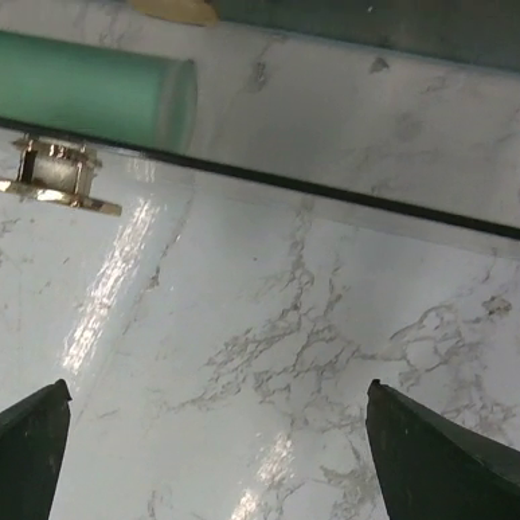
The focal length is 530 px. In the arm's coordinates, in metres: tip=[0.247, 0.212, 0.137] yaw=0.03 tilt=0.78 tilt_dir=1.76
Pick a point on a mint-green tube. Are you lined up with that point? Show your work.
Mint-green tube: pixel (116, 94)
Where the gripper would land if it went straight down: (255, 340)
Error right in the picture ≈ -0.029 m
Error up in the picture ≈ 0.086 m
Picture right, in the arm's axes = (cos(yaw), sin(yaw)) = (cos(0.03), sin(0.03)) = (1.000, 0.030)
Picture up, in the arm's axes = (-sin(yaw), cos(yaw)) = (-0.030, 1.000)
Move = error right · picture right + error up · picture up = -0.029 · (1.000, 0.030) + 0.086 · (-0.030, 1.000) = (-0.032, 0.085) m
Target = tip + move = (0.247, 0.212) + (-0.032, 0.085) = (0.215, 0.297) m
Distance to move = √((-0.032)² + 0.085²) = 0.091 m
Lined up (within 0.02 m)? 0.091 ≥ 0.02, so no
